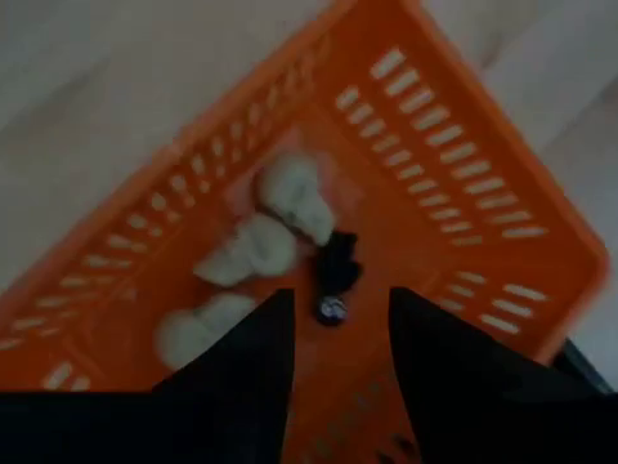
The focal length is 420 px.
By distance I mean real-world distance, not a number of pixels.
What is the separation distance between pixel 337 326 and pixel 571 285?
0.246 feet

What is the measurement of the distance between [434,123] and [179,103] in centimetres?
8.3

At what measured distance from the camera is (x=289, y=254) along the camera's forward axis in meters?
0.137

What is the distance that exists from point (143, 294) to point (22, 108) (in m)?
0.068

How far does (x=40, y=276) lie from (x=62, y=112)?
0.236ft

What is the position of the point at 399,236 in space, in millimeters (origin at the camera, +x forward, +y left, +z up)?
(161, -35, -2)

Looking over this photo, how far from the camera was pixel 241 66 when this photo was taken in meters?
0.145

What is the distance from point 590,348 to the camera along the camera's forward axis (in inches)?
7.57

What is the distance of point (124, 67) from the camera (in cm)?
13.4

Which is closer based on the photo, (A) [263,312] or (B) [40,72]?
(A) [263,312]

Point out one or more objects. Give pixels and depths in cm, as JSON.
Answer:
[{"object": "orange basket", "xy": [451, 155], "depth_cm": 13.6}]

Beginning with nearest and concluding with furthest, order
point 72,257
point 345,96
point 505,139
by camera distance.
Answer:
1. point 72,257
2. point 505,139
3. point 345,96

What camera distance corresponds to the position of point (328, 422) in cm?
15.4

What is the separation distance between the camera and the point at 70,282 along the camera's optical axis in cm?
10.0

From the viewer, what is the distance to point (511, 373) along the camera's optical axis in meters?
0.063

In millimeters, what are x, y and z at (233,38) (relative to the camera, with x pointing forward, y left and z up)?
(144, 26, 67)

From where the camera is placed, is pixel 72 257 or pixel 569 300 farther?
pixel 569 300

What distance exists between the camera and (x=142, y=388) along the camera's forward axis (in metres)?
0.136
